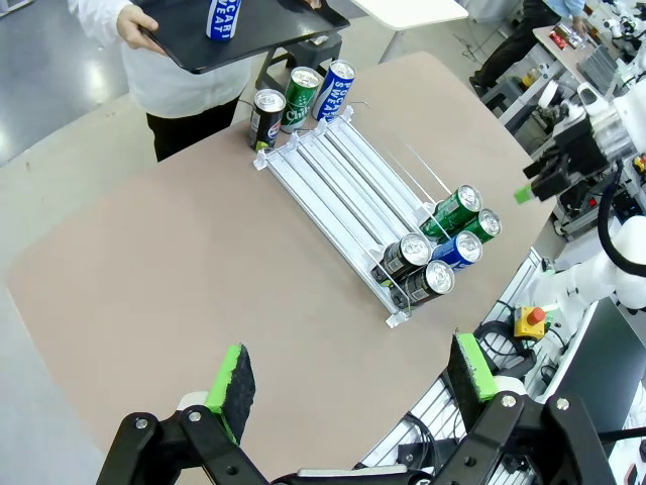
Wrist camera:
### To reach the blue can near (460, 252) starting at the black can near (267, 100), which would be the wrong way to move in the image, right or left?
left

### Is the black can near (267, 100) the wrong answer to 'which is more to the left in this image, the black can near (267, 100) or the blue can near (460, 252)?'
no

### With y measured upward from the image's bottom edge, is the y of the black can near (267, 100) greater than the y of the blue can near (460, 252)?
yes

